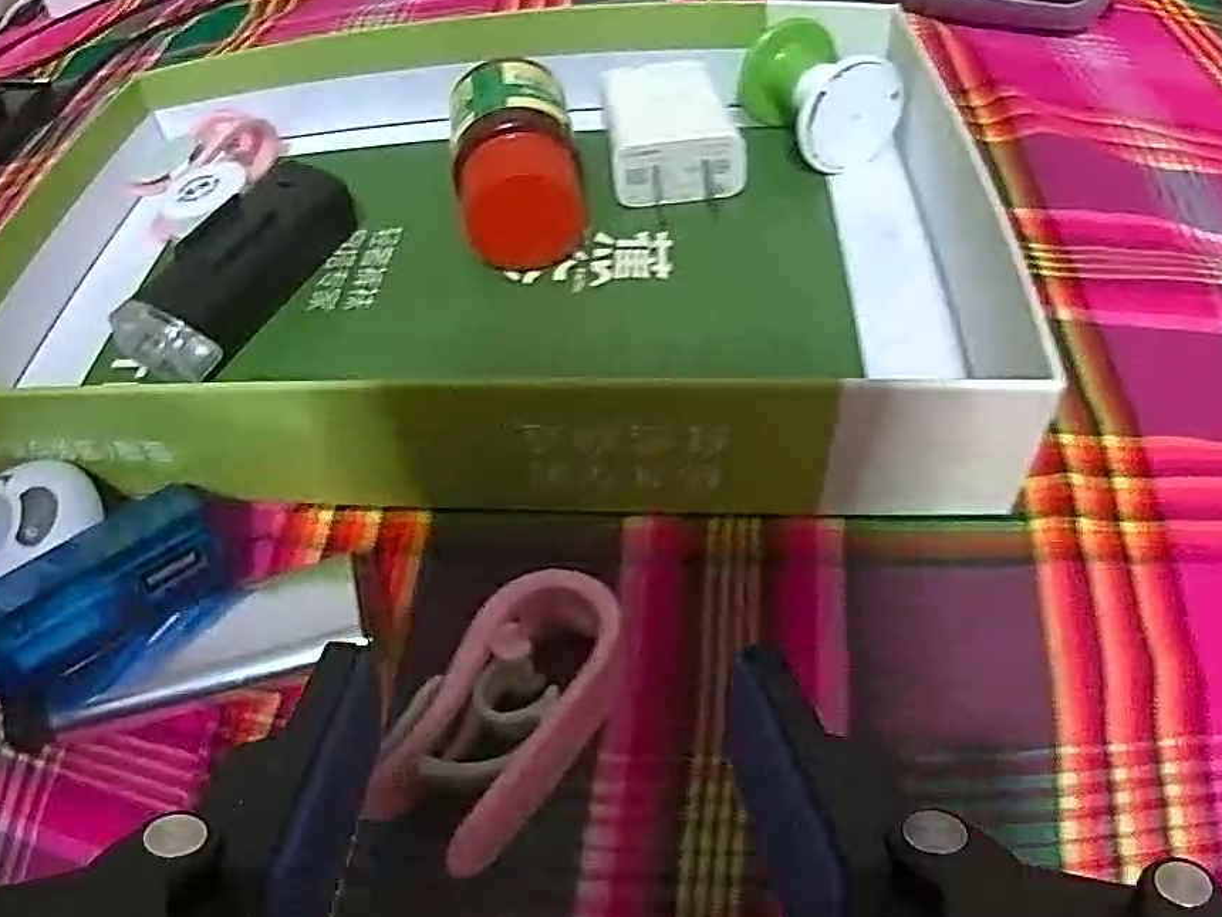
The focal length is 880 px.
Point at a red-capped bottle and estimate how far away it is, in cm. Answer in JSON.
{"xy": [517, 161], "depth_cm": 18.3}
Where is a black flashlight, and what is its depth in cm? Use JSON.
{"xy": [240, 275], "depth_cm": 19.3}
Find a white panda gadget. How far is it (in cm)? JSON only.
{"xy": [27, 523], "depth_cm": 15.4}
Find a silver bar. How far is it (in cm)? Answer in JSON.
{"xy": [255, 644], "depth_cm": 14.3}
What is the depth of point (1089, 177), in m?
0.20
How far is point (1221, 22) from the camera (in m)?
0.27
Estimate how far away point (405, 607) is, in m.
0.15
